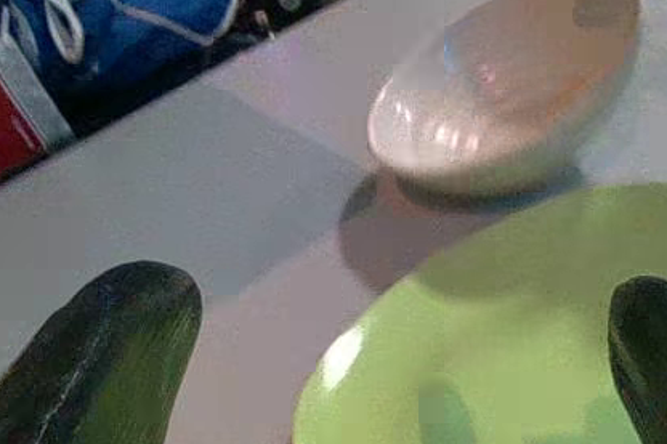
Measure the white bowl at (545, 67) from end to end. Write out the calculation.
True span ≈ 15.4 cm
Opposite edges: (399, 175), (638, 0)
Span in pixels = √((638 − 399)² + (175 − 0)²) = 296 px
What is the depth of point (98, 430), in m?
0.07
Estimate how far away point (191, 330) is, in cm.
9.9
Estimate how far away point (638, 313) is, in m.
0.09
